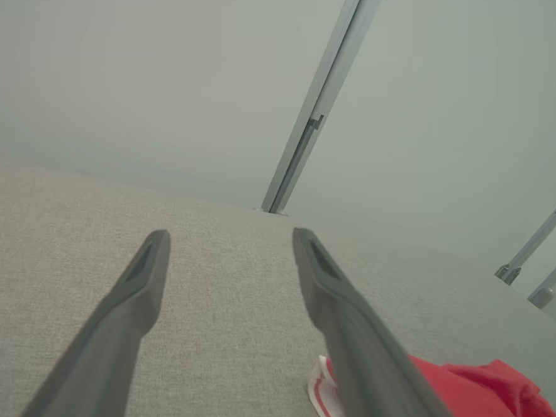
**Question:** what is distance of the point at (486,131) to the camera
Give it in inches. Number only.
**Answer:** 34.5

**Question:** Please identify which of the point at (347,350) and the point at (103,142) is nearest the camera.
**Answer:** point at (347,350)

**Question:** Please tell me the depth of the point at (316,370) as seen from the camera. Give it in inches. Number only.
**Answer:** 9.0

